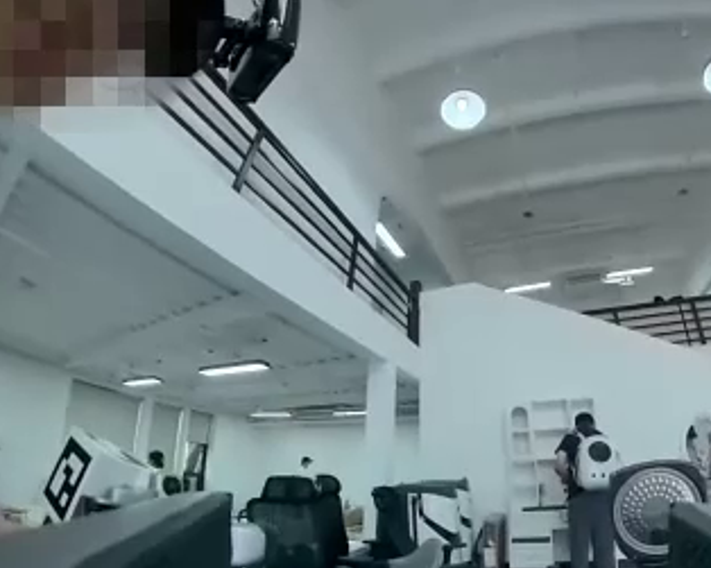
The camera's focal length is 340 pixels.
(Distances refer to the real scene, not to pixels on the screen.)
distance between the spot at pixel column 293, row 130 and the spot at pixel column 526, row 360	11.6ft
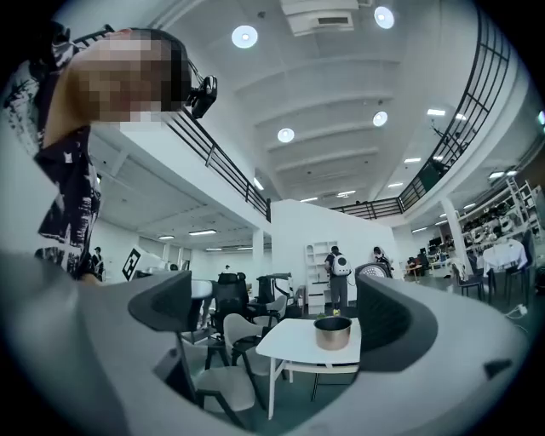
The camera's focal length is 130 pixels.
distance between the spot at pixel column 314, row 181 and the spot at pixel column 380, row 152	13.3ft
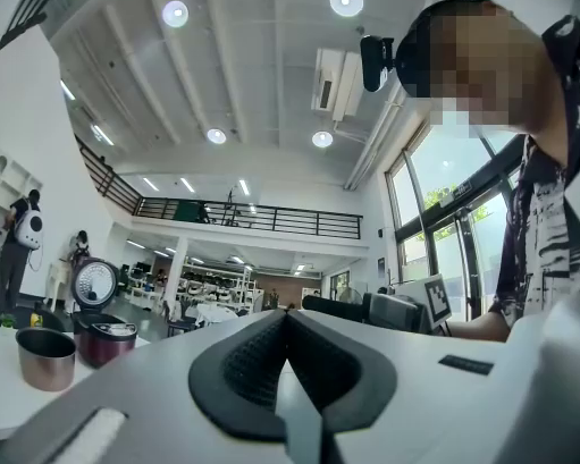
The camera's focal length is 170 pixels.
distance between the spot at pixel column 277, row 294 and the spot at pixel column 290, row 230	18.0ft
